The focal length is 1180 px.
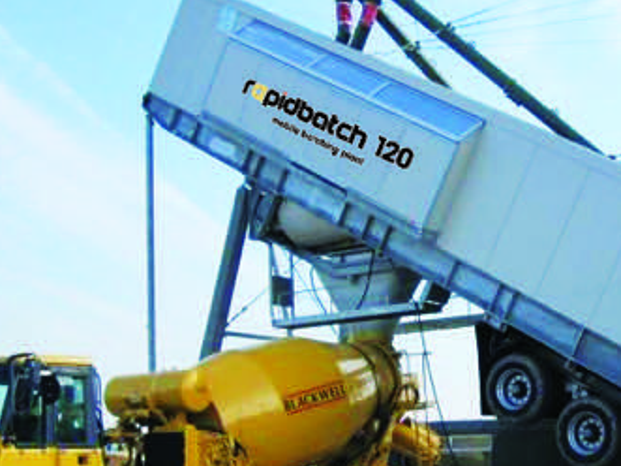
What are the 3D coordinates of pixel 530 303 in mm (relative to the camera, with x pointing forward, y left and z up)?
(12817, -2408, -773)

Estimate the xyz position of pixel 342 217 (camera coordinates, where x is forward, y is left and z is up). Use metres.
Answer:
(14.34, -0.39, 0.19)

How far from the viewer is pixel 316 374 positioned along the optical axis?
13895 mm

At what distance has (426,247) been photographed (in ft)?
44.9

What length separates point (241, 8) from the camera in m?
15.5

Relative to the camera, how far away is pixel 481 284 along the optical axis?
1324 centimetres

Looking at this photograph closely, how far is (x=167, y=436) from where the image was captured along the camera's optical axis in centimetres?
1262

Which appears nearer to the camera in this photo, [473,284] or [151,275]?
[473,284]

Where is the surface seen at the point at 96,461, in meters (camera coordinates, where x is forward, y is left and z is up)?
(11.52, 2.02, -2.18)

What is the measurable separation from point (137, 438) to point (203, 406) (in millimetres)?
753

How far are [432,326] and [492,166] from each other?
3.25 metres

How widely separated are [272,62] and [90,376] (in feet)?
16.4

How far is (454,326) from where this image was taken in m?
15.6

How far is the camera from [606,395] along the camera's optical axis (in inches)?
540

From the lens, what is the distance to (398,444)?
603 inches

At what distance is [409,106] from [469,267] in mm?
2001

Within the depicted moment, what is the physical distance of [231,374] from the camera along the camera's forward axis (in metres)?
13.2

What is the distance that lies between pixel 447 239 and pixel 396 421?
2854mm

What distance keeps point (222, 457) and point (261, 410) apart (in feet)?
2.69

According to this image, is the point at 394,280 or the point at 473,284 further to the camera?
the point at 394,280
